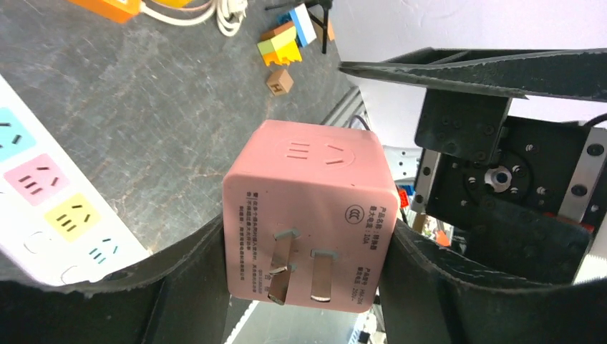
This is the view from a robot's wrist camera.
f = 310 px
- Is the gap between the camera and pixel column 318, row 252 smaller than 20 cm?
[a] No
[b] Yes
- b
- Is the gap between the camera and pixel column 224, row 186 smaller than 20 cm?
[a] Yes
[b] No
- a
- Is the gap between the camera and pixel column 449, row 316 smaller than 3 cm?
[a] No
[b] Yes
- a
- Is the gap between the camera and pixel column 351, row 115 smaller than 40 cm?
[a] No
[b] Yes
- a
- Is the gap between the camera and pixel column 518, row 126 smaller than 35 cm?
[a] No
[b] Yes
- b
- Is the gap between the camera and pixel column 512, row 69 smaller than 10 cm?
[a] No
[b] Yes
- a
